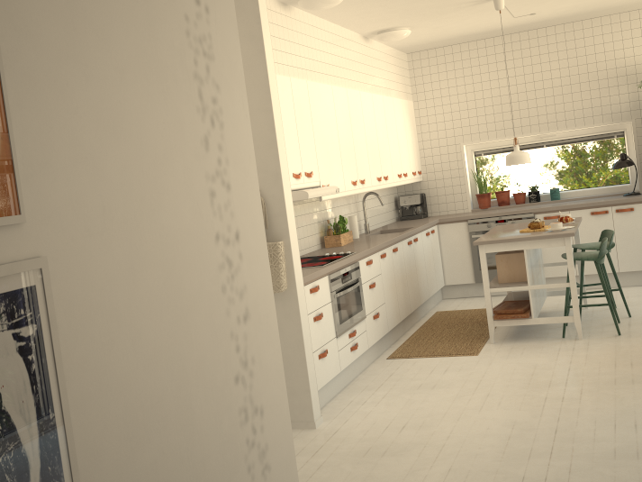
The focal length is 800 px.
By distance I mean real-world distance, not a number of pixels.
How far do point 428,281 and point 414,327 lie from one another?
0.75m

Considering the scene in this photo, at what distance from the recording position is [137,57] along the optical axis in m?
1.43

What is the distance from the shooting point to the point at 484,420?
4786mm

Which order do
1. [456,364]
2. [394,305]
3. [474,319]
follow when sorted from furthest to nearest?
[474,319]
[394,305]
[456,364]

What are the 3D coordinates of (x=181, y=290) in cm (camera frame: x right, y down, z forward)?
(-26, 9, 150)

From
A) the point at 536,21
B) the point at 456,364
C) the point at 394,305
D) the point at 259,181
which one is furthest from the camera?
the point at 536,21

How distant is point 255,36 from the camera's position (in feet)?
15.9

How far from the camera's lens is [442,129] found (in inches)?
374

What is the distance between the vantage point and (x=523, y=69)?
9.10m

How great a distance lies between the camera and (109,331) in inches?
50.3

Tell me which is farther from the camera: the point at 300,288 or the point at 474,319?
the point at 474,319

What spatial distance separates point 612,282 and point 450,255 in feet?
5.64

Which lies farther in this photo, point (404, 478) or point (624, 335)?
point (624, 335)

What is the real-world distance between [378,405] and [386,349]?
1.65 m

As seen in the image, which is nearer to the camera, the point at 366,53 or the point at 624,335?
the point at 624,335

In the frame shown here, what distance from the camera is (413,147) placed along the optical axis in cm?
937

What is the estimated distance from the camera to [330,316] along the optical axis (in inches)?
221

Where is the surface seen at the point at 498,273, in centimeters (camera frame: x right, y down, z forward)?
(149, 27, 676)

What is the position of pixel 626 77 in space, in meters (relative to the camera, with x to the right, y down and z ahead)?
(3.31, -1.78, 8.75)

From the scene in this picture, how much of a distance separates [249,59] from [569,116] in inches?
206

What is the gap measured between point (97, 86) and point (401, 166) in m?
7.55

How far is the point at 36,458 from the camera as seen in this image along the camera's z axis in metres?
1.09

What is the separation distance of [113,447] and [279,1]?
5.11 meters
